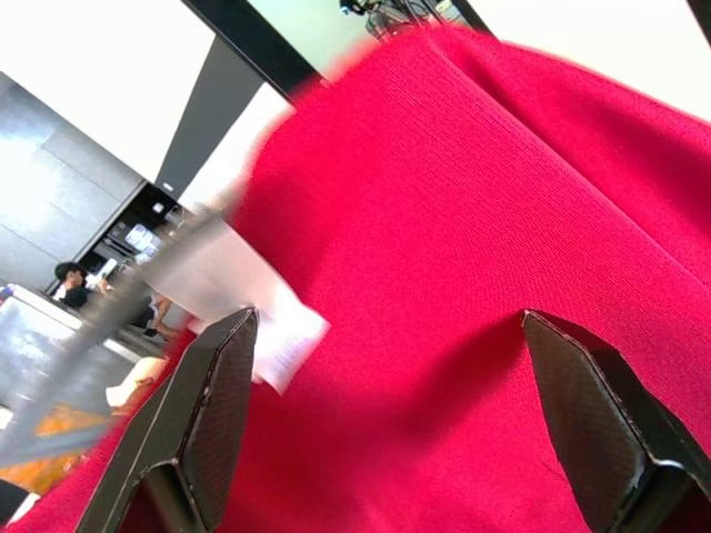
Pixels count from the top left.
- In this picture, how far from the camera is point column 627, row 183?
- 0.104m.
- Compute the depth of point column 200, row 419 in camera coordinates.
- 0.074m.
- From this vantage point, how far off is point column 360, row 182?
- 0.105m.
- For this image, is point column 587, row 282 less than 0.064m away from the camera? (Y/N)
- N.
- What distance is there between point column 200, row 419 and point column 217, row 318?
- 0.041m.
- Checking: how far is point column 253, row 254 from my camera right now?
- 0.112m.
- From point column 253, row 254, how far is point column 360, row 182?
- 0.032m.
